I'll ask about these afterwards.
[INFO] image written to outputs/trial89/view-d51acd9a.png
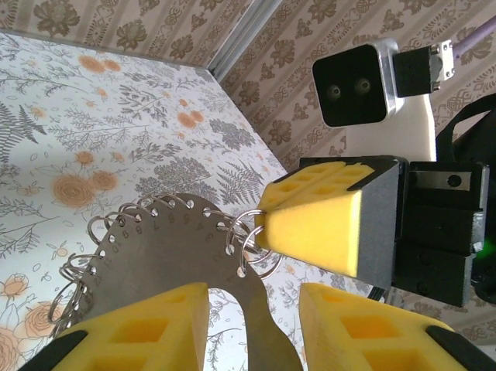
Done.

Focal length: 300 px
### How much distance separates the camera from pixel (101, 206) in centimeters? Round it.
36 cm.

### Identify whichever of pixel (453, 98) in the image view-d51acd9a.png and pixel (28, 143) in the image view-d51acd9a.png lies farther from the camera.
Pixel (453, 98) in the image view-d51acd9a.png.

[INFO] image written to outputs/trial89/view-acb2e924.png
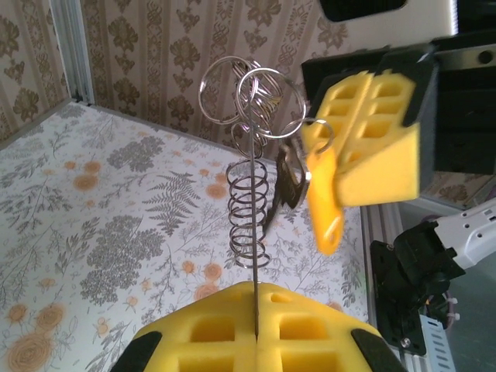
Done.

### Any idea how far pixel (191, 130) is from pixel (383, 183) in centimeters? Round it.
71 cm.

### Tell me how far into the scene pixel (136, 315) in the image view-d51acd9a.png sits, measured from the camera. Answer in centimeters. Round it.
7 cm.

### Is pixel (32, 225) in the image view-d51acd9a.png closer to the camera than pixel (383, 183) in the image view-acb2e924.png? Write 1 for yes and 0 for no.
0

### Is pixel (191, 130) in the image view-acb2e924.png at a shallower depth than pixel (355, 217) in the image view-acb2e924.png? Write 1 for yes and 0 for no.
0

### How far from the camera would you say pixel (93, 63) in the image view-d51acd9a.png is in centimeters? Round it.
51 cm.

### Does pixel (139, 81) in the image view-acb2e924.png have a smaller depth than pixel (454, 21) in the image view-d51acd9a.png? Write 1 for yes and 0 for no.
0

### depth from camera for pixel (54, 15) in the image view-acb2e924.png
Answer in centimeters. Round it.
62 cm.

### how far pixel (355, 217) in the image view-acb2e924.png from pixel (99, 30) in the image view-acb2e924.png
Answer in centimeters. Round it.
68 cm.

